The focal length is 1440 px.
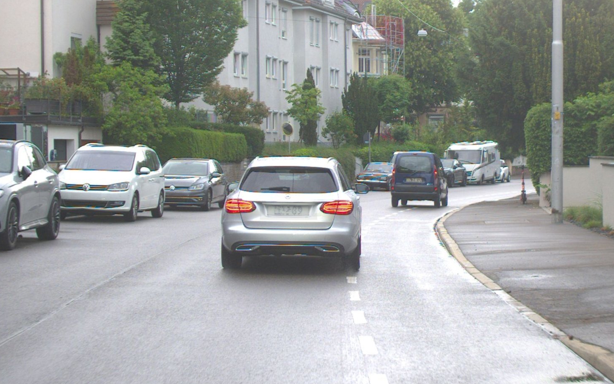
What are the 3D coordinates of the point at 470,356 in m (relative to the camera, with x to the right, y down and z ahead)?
(1.16, 1.16, 10.18)

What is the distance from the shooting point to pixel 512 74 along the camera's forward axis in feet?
168

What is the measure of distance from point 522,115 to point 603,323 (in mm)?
41080

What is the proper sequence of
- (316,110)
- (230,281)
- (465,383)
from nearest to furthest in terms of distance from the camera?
(465,383), (230,281), (316,110)

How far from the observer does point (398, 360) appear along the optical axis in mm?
10036

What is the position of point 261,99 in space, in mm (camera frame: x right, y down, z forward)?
(-2052, -4132, 64919)

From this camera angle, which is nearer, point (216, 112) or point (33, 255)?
point (33, 255)

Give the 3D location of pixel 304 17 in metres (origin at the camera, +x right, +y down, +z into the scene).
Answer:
(-0.16, -9.63, 79.75)

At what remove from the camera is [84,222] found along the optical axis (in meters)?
27.5

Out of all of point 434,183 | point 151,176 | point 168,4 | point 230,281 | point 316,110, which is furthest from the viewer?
point 316,110

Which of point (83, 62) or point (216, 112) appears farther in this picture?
point (216, 112)

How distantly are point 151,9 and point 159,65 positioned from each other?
8.23ft

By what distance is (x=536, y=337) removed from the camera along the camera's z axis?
1116cm

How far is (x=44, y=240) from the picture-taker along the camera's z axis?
73.0 ft

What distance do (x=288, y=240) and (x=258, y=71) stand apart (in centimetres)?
5598

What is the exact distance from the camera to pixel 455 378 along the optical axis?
925cm

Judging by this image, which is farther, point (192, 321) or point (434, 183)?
point (434, 183)

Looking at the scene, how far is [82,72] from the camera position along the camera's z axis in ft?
168

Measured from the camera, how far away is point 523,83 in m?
51.7

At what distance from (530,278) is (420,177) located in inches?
1178

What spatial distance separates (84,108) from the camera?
50001mm

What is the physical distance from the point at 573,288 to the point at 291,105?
61962 mm

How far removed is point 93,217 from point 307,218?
42.8ft
